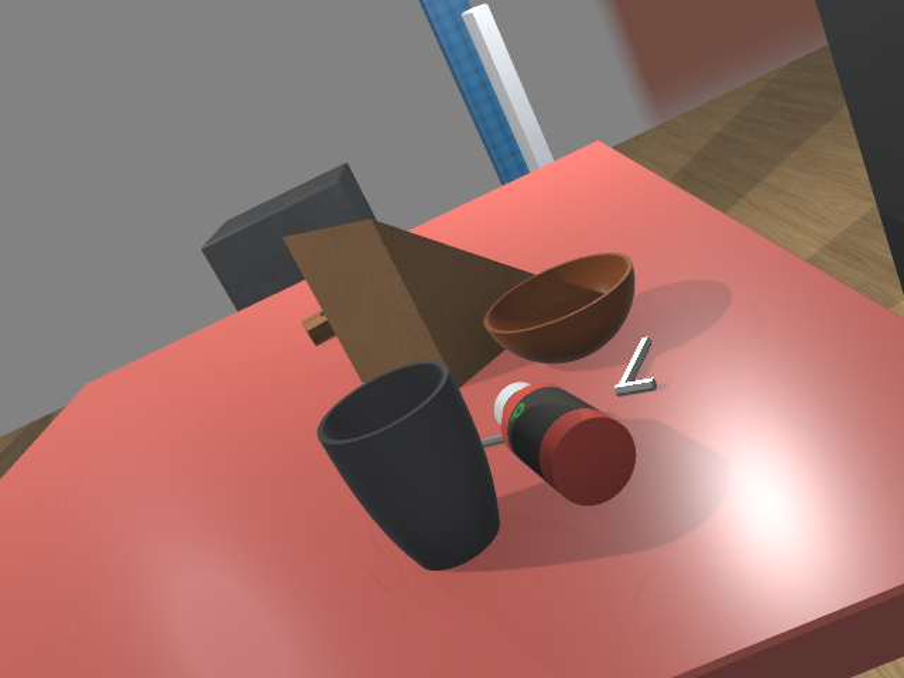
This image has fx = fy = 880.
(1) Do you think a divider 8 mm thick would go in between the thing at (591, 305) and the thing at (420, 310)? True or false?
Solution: True.
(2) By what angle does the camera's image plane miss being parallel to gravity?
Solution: 19°.
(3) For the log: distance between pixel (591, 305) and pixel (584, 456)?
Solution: 148 mm.
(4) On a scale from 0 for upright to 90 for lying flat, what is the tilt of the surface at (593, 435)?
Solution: 0°.
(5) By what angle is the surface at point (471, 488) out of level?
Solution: 81°.
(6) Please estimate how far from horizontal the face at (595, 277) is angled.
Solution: 67°.
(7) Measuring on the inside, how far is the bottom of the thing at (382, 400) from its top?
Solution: 83 mm.
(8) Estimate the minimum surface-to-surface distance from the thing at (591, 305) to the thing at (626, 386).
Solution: 19 mm.
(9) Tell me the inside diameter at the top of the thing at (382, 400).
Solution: 65 mm.
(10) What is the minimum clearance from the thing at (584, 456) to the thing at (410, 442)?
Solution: 18 mm.
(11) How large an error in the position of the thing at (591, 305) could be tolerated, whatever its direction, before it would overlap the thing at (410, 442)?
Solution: 110 mm.
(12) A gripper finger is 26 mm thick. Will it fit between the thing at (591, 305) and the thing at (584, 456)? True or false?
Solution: True.
